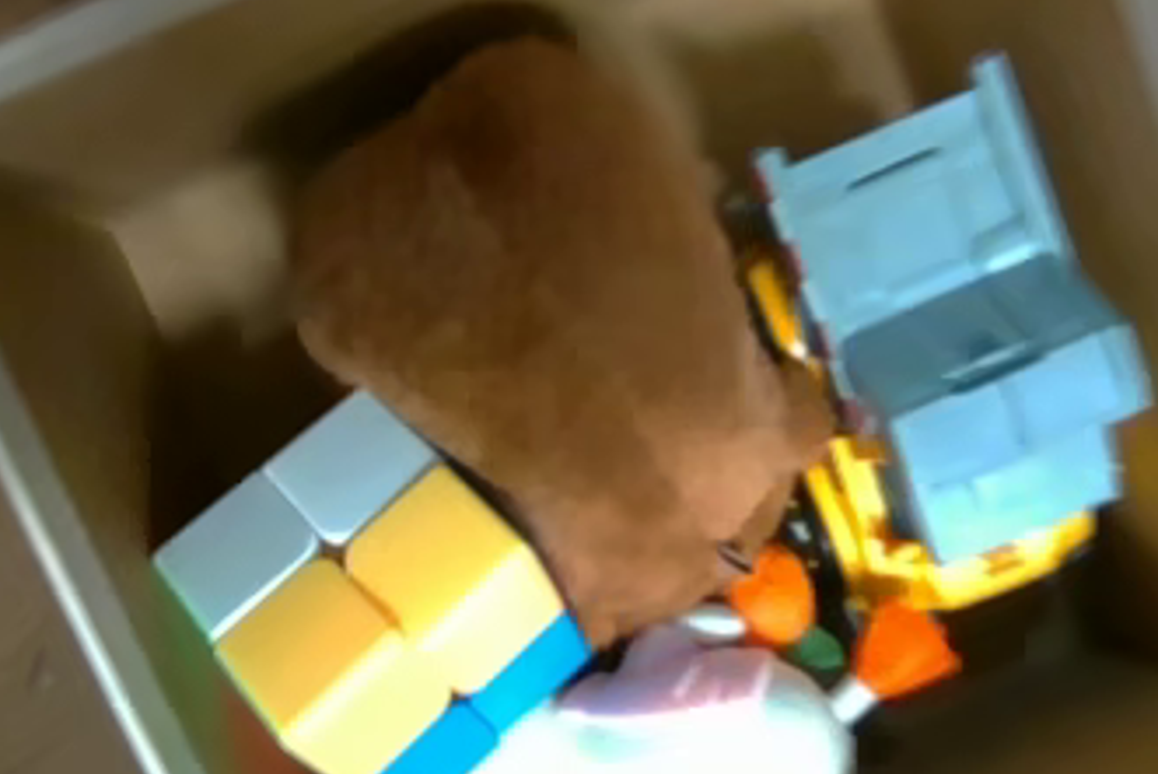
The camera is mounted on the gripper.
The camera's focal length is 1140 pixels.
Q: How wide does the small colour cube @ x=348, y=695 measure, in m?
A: About 0.034 metres.
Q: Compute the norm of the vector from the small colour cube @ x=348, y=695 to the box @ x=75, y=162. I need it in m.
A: Looks like 0.105 metres.
